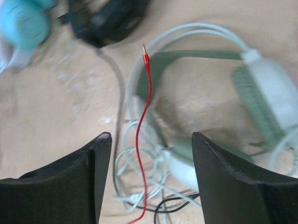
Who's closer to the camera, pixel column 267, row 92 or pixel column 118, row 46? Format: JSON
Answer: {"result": "pixel column 267, row 92"}
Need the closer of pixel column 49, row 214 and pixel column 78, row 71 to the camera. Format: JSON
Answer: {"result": "pixel column 49, row 214"}
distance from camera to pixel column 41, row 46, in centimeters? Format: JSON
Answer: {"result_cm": 43.4}
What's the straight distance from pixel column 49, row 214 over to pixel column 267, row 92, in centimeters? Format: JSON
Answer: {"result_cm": 19.0}
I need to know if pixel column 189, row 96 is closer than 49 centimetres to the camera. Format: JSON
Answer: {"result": true}
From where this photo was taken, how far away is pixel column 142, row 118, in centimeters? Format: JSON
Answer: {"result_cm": 29.8}
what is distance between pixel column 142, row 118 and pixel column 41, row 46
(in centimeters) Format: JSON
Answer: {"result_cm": 29.2}
